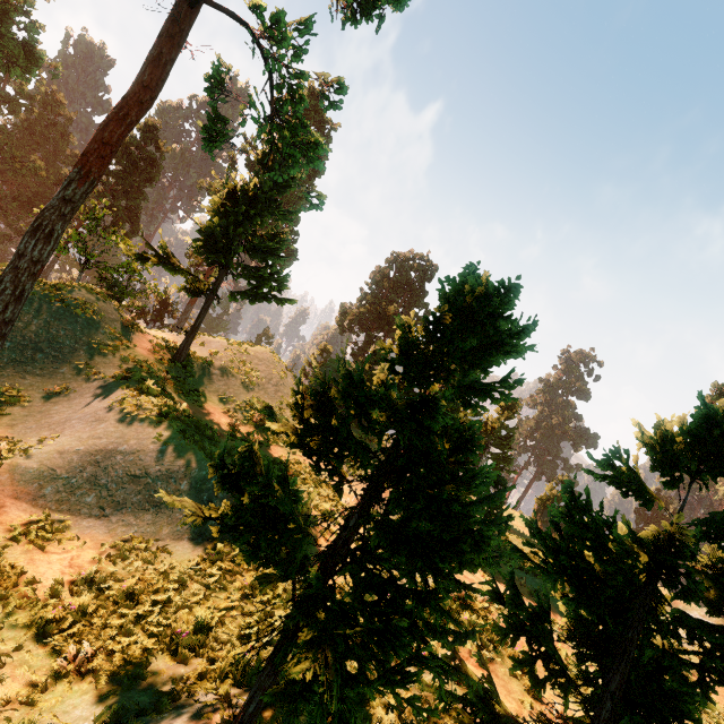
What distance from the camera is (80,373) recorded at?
1320cm

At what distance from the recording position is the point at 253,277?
16859 millimetres

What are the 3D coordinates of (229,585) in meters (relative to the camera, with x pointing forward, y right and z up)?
(7.70, -2.83, -4.75)

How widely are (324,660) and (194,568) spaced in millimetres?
7023

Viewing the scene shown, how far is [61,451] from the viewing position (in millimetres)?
9391

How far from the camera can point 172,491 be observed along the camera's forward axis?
370 inches

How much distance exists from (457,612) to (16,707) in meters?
7.79

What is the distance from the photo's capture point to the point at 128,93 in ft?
30.4

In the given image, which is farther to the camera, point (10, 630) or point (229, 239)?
point (229, 239)

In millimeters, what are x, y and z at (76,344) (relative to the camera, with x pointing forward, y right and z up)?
(13875, -10948, 672)

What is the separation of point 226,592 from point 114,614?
1.95m

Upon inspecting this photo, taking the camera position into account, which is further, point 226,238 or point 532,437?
point 532,437

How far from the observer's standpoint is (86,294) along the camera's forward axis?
1534 centimetres

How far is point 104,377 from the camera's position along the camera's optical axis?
1307cm

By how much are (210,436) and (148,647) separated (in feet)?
22.7

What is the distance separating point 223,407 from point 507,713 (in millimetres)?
14581

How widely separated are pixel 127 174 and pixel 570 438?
77.5 metres

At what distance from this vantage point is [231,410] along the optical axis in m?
16.5

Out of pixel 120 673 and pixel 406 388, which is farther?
pixel 120 673

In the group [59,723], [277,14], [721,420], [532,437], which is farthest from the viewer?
[532,437]

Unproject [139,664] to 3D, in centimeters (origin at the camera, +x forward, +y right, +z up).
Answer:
(578, -355, -483)

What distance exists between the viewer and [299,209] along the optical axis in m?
16.8

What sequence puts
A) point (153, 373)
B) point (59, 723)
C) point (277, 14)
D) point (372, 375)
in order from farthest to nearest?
point (372, 375) → point (153, 373) → point (277, 14) → point (59, 723)
